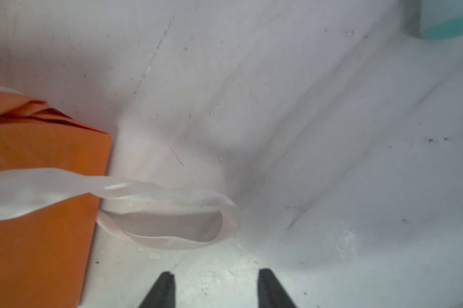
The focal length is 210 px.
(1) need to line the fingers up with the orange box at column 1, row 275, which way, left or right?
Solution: Left
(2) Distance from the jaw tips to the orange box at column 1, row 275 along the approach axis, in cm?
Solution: About 0.6cm
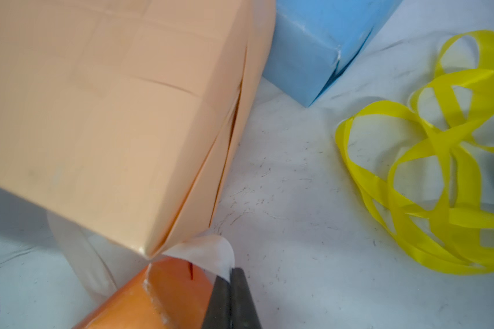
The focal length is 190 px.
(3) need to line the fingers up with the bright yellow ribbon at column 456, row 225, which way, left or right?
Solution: Right
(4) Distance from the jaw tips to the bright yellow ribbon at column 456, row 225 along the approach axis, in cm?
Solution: About 7.0cm
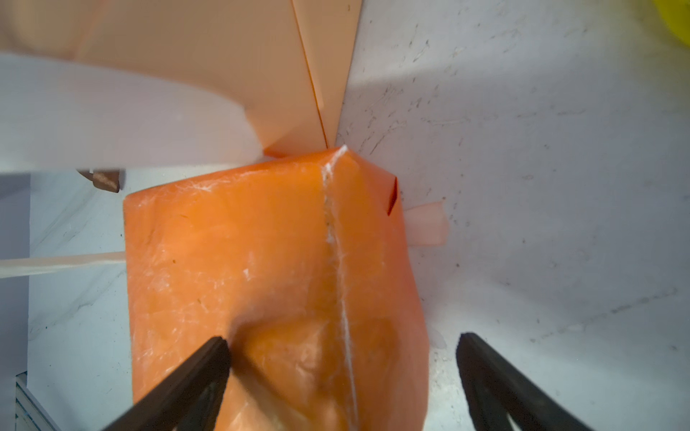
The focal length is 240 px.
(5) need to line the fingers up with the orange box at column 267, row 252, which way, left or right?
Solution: Left
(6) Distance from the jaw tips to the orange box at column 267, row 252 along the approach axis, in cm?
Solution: About 0.8cm
